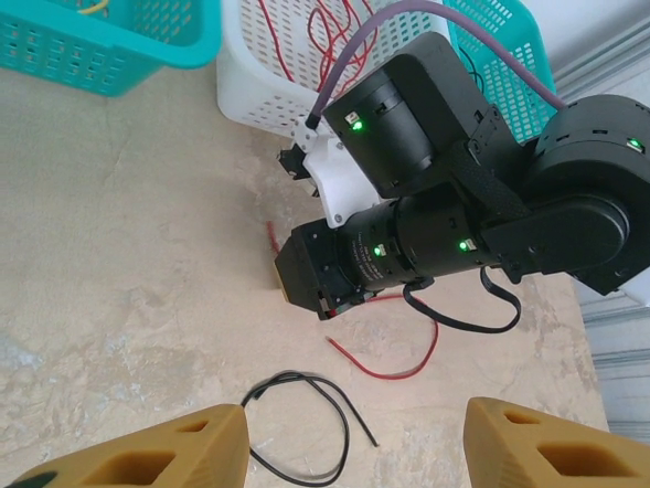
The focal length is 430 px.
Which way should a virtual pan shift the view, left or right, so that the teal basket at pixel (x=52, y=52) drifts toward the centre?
left

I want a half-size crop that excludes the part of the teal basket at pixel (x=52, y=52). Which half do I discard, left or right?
left

